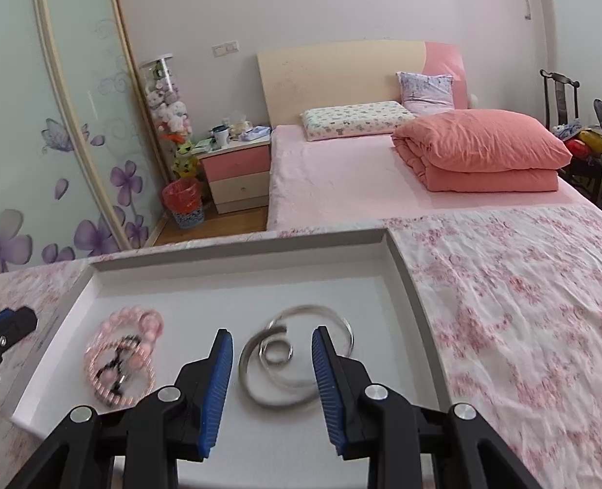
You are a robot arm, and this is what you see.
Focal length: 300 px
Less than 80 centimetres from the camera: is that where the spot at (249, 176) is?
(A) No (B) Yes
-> (A)
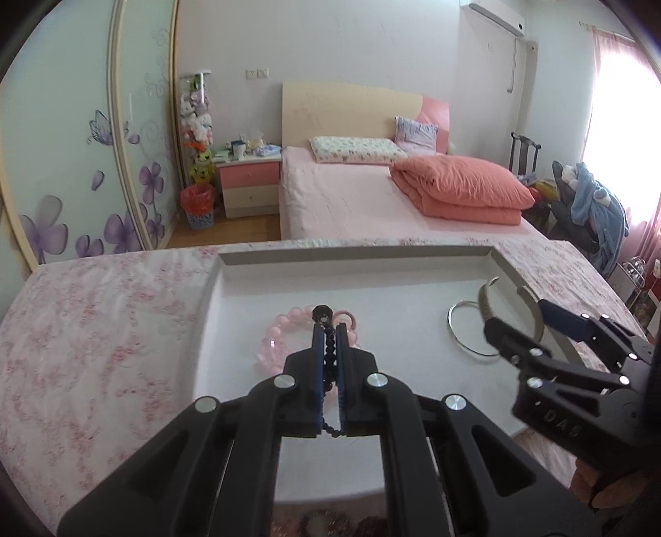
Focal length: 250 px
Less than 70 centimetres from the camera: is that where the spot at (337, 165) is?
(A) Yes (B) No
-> (B)
